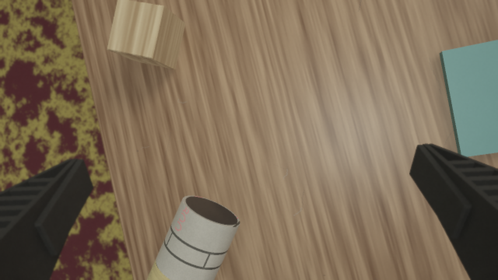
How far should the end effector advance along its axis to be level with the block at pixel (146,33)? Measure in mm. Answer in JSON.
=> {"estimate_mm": 91}
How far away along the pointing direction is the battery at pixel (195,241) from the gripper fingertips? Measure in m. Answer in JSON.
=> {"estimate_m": 0.023}
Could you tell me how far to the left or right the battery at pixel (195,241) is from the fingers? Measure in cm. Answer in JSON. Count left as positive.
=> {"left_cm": 2.6}
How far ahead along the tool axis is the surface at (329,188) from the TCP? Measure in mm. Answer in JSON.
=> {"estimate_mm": 49}
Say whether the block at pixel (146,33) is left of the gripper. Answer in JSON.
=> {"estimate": true}
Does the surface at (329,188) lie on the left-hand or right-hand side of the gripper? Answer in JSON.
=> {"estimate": "right"}
